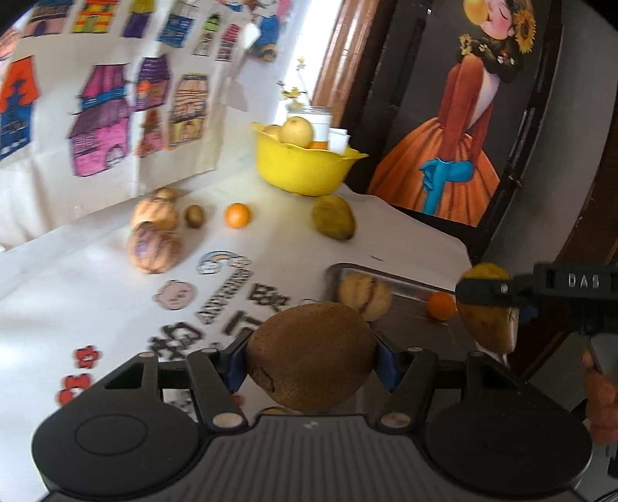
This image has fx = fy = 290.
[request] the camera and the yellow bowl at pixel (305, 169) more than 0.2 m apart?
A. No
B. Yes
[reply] B.
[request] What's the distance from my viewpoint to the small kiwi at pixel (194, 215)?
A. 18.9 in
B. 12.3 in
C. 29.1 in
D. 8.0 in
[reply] B.
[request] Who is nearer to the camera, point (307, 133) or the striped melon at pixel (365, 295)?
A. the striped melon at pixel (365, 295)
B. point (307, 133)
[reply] A.
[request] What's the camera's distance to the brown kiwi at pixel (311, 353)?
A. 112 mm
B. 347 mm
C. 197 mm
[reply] A.
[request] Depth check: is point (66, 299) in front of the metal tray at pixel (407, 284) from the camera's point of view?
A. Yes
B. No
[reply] A.
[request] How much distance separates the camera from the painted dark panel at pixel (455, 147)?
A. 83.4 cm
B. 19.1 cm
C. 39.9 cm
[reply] A.
